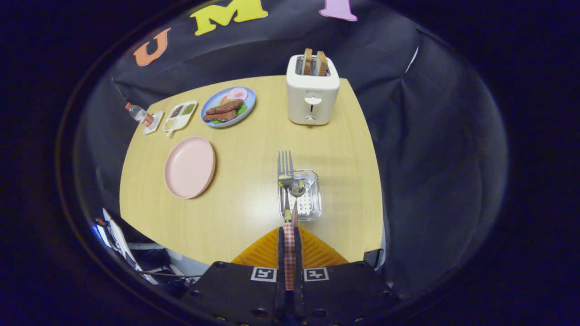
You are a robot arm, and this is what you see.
[request] I need to know if pixel (355, 238) is closer than 0.8m to the camera.
[reply] Yes
[request] Is pixel (376, 113) in excess of 1.7m from the lens?
[reply] No
[request] Pixel (330, 256) from pixel (343, 203), distance? (Unit: metres) Just the number.
[reply] 0.283
[request] i need the depth for pixel (372, 68)
(Unit: metres) Just the number.
[reply] 0.524
[request] Is the gap between the camera and pixel (185, 216) smaller than 0.15m?
[reply] No
